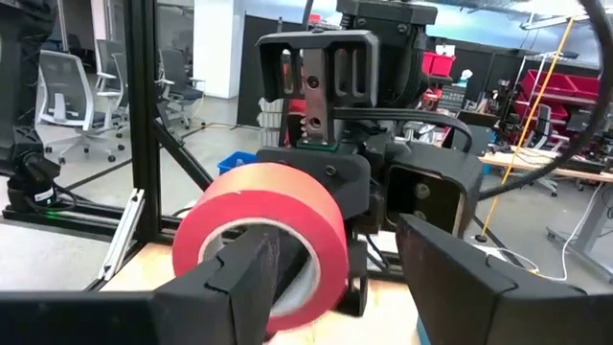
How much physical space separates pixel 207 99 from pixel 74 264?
4.82 m

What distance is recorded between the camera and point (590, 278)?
229.2 centimetres

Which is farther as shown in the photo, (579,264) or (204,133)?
(204,133)

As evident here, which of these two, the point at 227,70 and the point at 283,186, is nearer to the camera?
the point at 283,186

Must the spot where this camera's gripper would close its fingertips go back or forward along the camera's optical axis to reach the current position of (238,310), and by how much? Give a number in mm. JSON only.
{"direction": "back", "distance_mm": 47}

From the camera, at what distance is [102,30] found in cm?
408.7

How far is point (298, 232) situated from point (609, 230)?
4126mm

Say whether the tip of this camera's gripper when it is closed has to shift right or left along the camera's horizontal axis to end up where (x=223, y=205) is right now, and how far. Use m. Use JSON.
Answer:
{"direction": "left", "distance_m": 0.036}

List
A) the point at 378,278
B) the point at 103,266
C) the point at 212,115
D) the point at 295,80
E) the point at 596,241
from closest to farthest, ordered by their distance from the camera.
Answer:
the point at 295,80 → the point at 103,266 → the point at 378,278 → the point at 596,241 → the point at 212,115

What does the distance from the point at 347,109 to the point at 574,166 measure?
267.7 centimetres

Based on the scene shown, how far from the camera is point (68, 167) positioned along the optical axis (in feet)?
9.01

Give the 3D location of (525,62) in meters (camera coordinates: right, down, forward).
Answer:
(3.057, -1.559, 4.284)

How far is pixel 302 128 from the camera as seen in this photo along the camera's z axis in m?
0.16

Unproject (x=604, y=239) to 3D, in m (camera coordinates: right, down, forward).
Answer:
(2.810, 0.616, 2.889)

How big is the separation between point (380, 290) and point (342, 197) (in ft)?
1.47

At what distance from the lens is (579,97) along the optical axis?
4047 mm

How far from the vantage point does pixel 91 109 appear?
2.90 meters

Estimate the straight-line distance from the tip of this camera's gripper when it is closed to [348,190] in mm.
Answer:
41

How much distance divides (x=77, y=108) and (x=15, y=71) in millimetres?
2881

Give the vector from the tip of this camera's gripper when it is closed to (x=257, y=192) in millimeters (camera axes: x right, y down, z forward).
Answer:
(-26, -13, -16)

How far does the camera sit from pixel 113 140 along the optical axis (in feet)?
10.87

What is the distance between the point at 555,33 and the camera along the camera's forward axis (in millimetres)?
4481

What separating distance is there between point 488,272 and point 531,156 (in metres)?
2.71

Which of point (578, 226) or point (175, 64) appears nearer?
point (578, 226)

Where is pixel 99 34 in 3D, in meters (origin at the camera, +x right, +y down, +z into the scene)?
(-2.795, -1.875, 4.093)

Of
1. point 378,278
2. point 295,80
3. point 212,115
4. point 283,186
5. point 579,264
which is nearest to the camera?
point 283,186

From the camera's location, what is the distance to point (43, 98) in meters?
2.67
